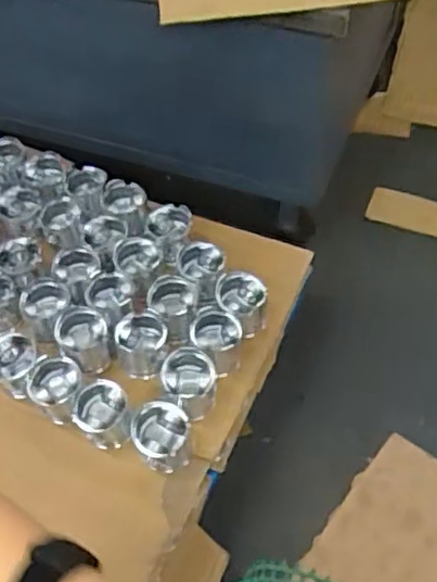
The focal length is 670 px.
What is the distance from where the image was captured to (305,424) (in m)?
1.83

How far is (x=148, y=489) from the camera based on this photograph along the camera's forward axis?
3.659 feet

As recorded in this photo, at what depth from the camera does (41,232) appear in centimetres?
135.5

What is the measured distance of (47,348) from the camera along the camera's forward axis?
47.65 inches

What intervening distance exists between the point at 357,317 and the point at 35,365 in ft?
3.04

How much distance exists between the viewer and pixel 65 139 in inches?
66.24

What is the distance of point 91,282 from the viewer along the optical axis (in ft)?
4.15

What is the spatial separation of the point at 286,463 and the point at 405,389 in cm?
38.8

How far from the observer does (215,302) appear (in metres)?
1.24

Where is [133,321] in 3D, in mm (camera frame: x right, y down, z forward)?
(-156, 56, 1212)

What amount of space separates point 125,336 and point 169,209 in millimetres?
310

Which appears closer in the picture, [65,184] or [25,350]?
[25,350]

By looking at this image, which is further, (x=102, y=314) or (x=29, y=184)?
(x=29, y=184)

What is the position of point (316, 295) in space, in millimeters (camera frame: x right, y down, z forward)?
(253, 13, 1772)

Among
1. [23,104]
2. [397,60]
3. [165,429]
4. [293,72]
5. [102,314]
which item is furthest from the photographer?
[397,60]

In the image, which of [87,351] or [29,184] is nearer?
[87,351]

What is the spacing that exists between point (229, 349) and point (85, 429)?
282 mm

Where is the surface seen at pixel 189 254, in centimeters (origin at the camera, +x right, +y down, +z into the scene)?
(-6.0, -7.1, 131.5)

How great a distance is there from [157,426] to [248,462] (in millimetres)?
873

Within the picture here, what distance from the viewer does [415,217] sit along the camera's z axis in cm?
177.8

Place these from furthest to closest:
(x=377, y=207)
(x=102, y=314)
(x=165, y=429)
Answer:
(x=377, y=207) → (x=102, y=314) → (x=165, y=429)

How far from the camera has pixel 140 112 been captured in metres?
1.58

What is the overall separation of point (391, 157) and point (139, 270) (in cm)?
91.9
